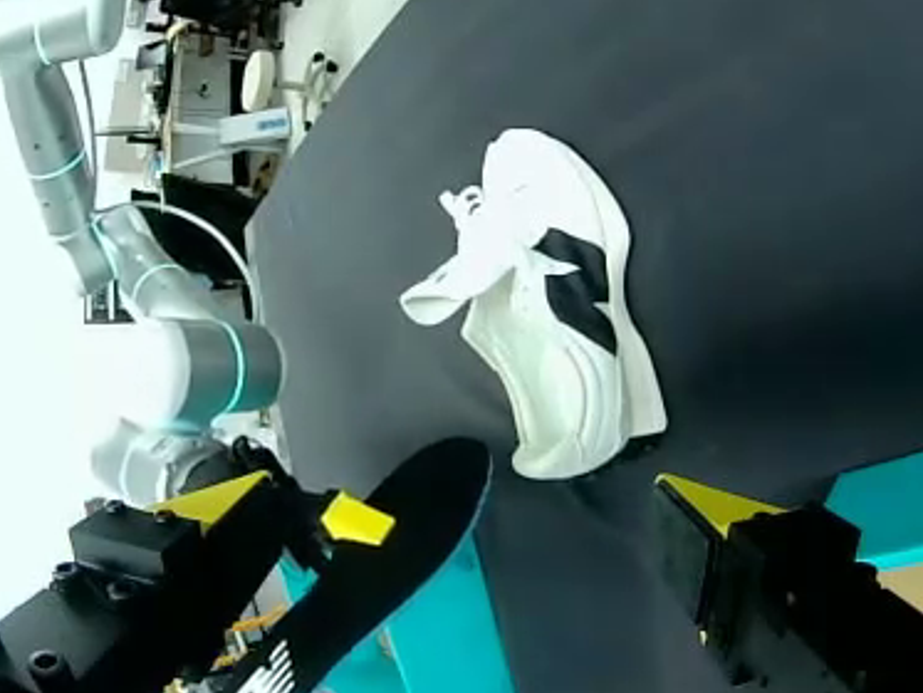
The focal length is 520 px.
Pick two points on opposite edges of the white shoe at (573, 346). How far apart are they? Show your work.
Physical span ~ 23.8 cm
Edges: (464, 191), (635, 434)
Span in the image = sqrt((635 - 464)**2 + (434 - 191)**2) = 297 px
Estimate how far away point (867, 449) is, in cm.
25.5
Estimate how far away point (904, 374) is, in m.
0.238
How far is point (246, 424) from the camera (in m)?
3.002
